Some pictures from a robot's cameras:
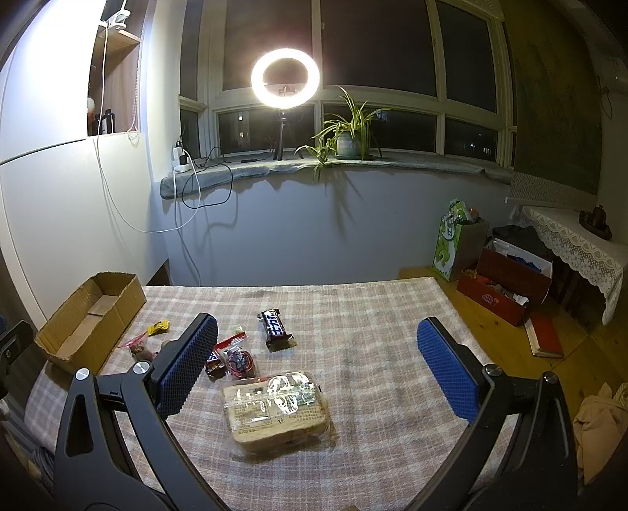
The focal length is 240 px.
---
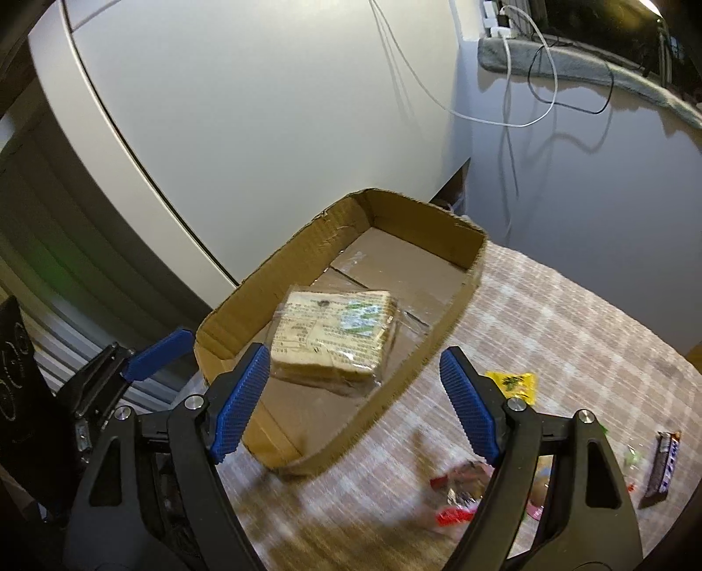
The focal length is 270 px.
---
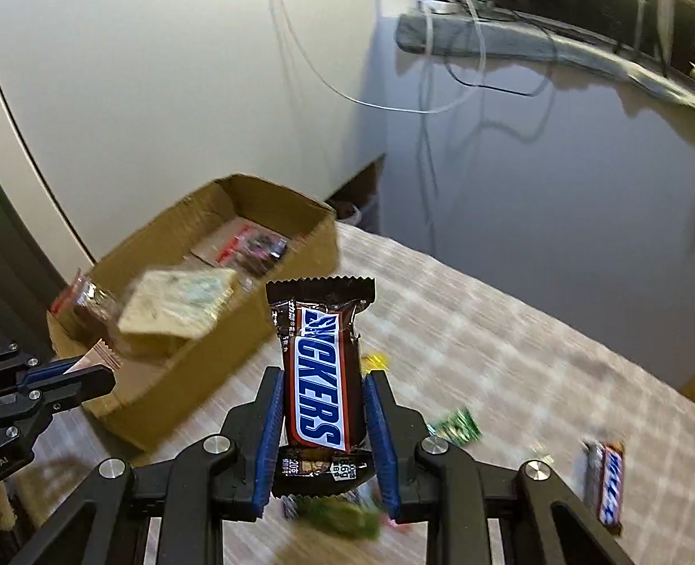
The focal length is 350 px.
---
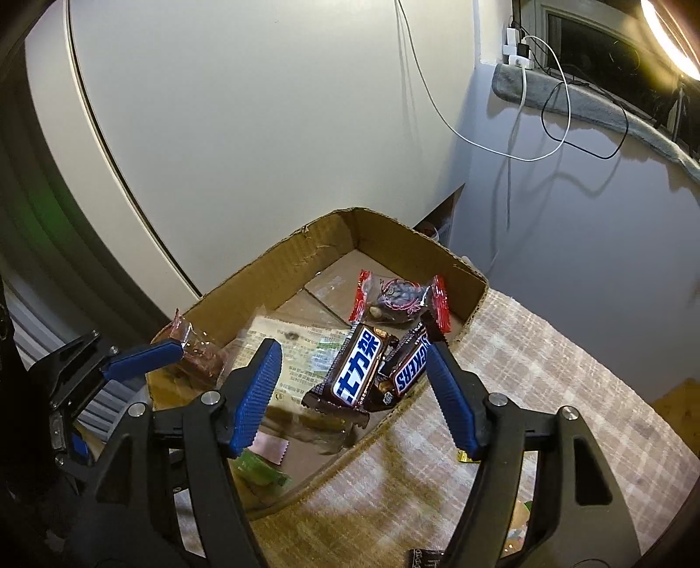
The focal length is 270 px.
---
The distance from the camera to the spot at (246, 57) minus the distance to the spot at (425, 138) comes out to -0.247 metres.
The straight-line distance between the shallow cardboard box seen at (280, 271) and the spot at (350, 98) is 0.212 metres.
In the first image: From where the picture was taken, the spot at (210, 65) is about 1.140 metres away.
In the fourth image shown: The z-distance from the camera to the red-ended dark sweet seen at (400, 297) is 0.225 metres.
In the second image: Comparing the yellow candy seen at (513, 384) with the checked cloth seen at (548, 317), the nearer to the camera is the yellow candy.
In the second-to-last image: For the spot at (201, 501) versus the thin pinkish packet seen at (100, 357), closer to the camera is the spot at (201, 501).
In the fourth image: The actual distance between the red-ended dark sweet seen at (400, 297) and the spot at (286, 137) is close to 0.189 metres.
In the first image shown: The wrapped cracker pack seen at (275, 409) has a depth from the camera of 0.211 metres.
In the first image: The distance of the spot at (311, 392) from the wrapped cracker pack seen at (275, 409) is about 0.045 metres.
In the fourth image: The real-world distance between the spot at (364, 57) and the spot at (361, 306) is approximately 0.282 metres.
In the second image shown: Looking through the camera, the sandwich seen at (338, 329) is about 0.227 metres away.
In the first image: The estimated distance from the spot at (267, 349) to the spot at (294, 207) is 0.585 metres.
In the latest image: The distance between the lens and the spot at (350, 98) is 0.263 metres.
